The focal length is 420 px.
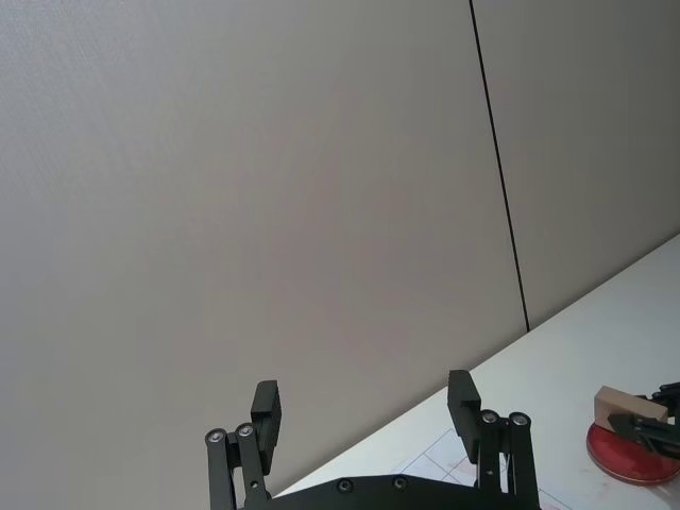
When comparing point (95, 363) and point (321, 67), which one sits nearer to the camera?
point (95, 363)

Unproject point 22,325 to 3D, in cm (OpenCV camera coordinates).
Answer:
(-22.1, 5.3, 28.8)

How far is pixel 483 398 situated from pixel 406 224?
7.70 inches

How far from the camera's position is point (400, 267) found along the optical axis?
425 mm

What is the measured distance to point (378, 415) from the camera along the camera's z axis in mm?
434

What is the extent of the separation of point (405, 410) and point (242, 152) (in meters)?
0.312

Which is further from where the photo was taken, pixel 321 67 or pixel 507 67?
pixel 507 67

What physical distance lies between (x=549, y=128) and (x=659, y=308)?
0.255 m

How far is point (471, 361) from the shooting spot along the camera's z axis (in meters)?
0.487

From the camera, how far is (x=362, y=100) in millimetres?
384

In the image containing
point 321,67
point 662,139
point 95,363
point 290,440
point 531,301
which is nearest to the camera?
point 95,363

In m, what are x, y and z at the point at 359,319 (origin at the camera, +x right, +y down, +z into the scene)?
(0.017, 0.069, 0.411)

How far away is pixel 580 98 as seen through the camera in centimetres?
51.4

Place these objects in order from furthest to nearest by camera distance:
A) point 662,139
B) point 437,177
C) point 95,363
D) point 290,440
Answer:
point 662,139
point 437,177
point 290,440
point 95,363

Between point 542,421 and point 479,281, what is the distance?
15.7 centimetres

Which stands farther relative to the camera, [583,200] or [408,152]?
[583,200]

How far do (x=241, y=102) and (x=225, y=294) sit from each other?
15.7cm

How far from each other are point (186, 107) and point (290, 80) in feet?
0.294

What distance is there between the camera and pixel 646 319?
488 millimetres

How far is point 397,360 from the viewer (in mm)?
438

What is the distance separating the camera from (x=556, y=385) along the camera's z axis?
0.423 meters

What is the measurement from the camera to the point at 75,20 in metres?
0.281

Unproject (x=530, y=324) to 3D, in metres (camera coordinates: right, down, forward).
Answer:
(0.239, 0.096, 0.528)
